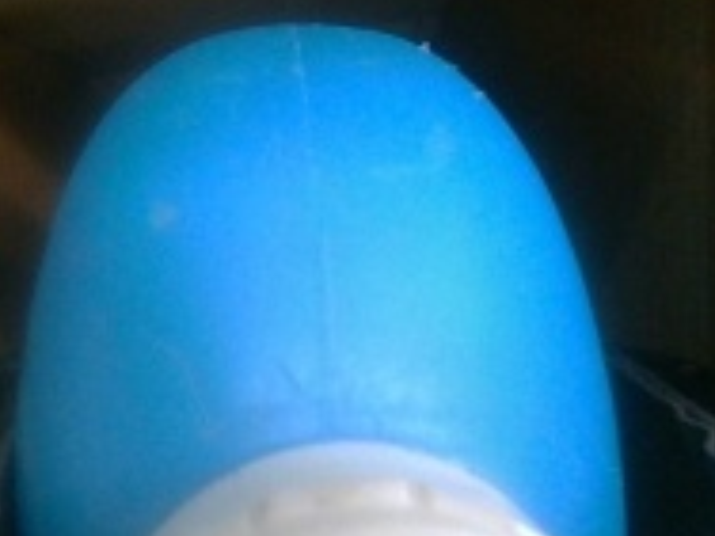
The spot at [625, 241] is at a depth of 4 in.
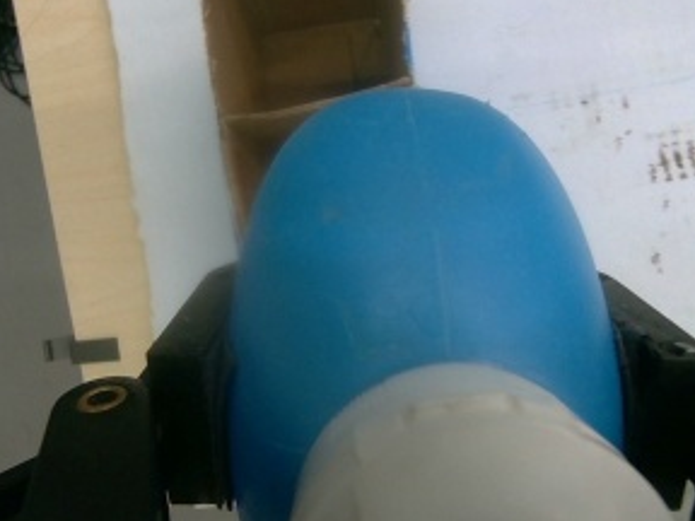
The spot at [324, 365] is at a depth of 3 in.
